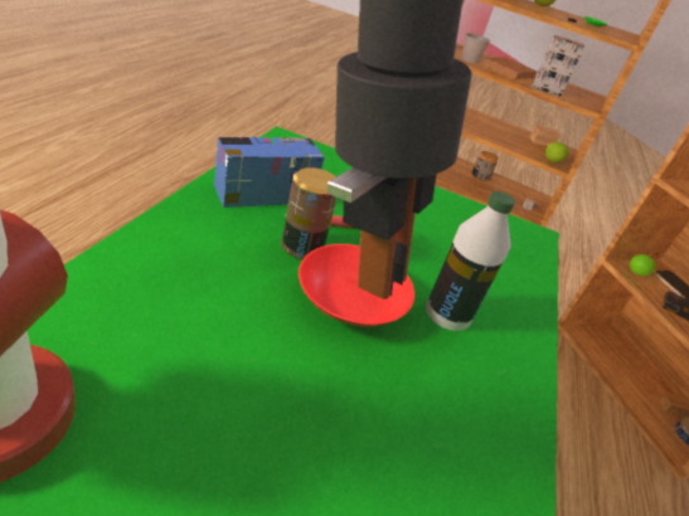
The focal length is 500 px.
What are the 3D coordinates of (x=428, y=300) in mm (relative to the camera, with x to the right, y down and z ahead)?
(119, 59, 707)

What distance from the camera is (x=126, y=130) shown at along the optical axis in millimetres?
2148

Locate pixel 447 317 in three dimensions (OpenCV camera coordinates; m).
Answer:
(0.139, 0.081, 0.680)

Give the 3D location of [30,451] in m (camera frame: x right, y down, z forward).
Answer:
(-0.260, 0.160, 0.420)

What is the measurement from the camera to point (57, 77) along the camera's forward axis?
240.2cm

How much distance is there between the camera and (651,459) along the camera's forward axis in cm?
137.7

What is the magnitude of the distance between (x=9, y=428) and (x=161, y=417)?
0.126 metres

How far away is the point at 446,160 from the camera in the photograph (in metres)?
0.219

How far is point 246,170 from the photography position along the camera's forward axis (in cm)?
77.0

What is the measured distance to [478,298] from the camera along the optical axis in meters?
0.659

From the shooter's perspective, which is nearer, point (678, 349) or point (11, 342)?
point (11, 342)

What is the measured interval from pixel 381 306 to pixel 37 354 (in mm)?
403

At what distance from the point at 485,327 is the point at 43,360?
536mm

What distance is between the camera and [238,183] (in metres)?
0.779

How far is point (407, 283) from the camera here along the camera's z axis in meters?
0.697

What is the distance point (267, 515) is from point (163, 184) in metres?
1.647

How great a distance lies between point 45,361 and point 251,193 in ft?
1.326

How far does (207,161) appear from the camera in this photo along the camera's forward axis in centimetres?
209.1

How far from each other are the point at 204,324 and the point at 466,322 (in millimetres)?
344
